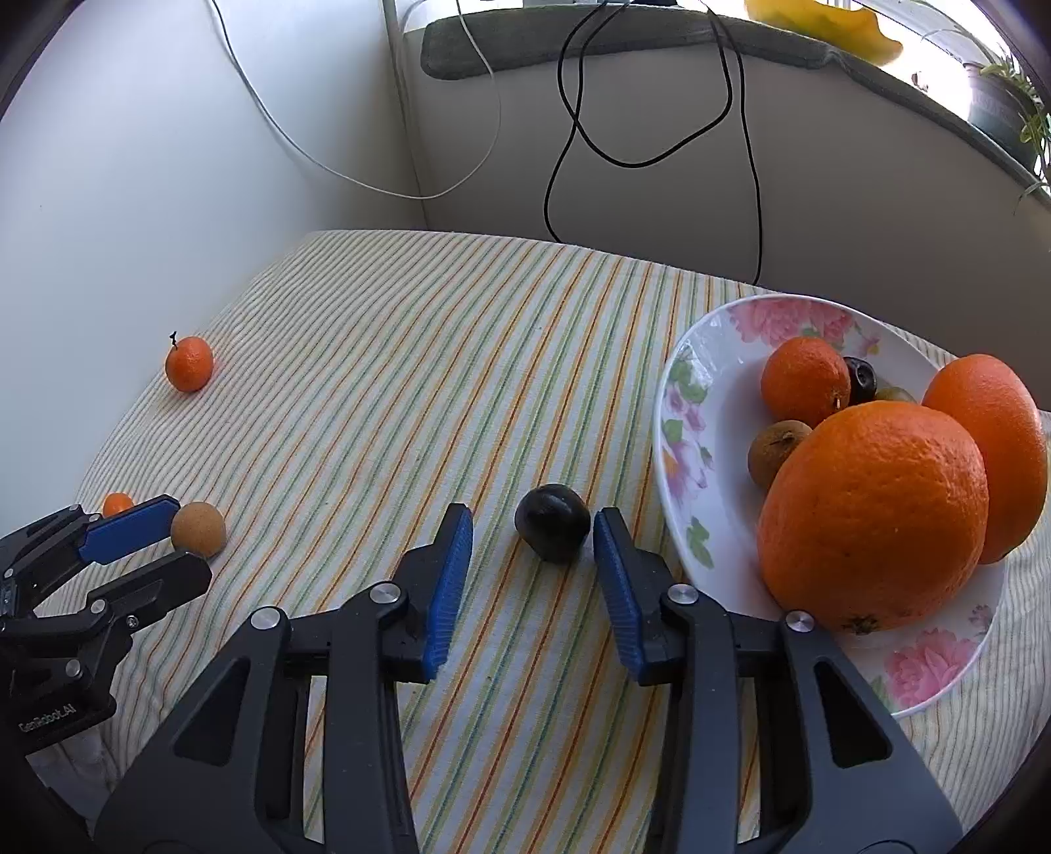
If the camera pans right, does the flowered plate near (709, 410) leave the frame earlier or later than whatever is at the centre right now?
Later.

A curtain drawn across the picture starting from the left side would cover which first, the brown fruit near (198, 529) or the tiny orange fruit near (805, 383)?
The brown fruit.

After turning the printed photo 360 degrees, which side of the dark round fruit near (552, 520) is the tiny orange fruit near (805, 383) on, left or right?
Right.

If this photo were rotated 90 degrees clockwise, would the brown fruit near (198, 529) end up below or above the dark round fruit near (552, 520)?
Above.

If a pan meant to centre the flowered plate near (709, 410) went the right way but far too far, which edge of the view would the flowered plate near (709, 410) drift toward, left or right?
Left.

